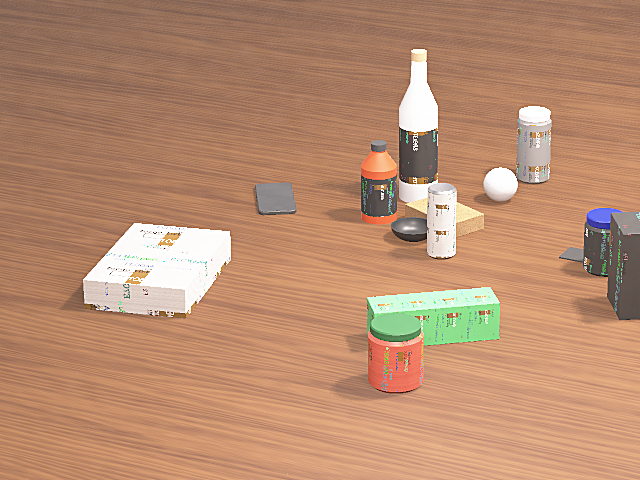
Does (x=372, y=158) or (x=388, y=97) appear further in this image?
(x=388, y=97)

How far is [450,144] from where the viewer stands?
4412mm

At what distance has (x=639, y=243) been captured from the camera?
3533 mm

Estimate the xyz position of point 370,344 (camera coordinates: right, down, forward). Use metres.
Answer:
(0.081, 0.167, 3.331)

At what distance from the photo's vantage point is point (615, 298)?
360.8 centimetres

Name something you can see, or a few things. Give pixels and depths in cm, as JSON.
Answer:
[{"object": "phone", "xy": [275, 199], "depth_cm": 411.1}, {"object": "box", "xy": [157, 270], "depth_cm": 367.2}]

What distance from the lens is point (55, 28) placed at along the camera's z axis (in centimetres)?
523.7

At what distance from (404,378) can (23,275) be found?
0.841 m

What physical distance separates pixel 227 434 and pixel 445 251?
768 mm

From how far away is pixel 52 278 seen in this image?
12.427 feet

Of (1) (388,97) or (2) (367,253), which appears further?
(1) (388,97)

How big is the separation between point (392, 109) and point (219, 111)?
0.384m

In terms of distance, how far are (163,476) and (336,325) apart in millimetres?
585

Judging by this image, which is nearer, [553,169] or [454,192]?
[454,192]

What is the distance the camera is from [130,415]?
3285 millimetres

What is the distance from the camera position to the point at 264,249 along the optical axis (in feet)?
12.791

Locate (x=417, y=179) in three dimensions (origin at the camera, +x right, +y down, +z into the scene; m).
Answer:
(0.191, -0.118, 4.082)

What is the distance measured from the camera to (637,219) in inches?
141.10
